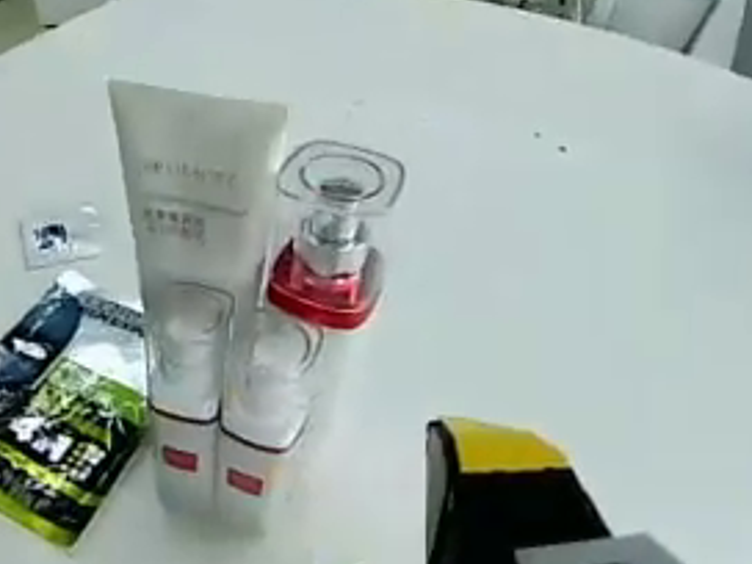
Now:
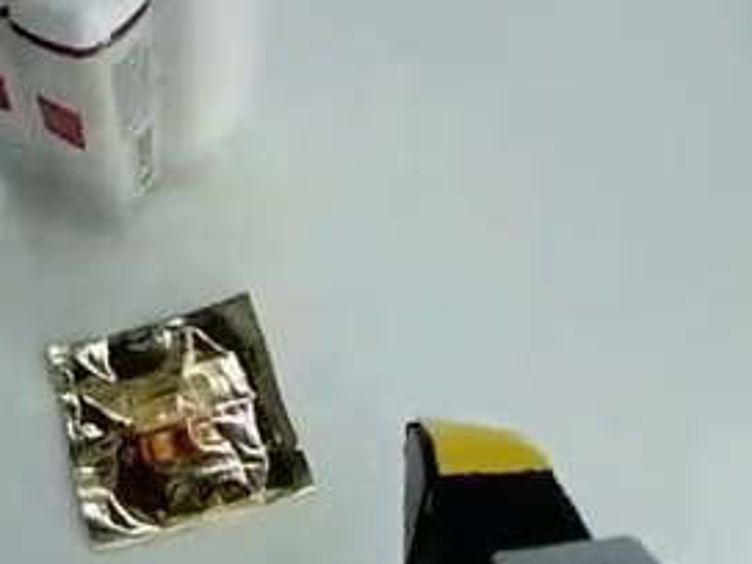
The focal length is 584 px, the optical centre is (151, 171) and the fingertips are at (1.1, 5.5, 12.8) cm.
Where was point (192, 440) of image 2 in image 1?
out of view
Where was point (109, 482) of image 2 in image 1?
out of view
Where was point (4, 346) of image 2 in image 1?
out of view
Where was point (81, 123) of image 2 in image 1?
[262, 483]
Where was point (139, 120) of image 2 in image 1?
[293, 472]
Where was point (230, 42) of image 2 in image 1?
[346, 410]
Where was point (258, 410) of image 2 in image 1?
out of view
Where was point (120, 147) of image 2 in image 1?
[281, 491]
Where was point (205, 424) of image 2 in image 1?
out of view
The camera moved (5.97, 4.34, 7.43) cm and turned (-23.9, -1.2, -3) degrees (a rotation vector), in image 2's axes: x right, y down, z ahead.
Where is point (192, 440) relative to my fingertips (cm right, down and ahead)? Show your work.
Match in image 1: out of view, so can't triangulate
Depth by eye ≈ 15.1 cm
Right of the camera ≈ 1.1 cm
Down from the camera ≈ 7.6 cm
From the fingertips = (right, down, depth) - fingertips = (1.1, 7.6, 15.1) - (1.1, 5.5, 12.8) = (0.0, 2.1, 2.3) cm
Between the fingers? no
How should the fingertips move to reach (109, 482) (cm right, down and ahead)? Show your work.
Match in image 1: out of view, so can't triangulate
Depth by eye ≈ 14.5 cm
Right of the camera ≈ -1.2 cm
Down from the camera ≈ 8.6 cm
From the fingertips = (right, down, depth) - fingertips = (-1.2, 8.6, 14.5) - (1.1, 5.5, 12.8) = (-2.3, 3.1, 1.7) cm
Between the fingers? no
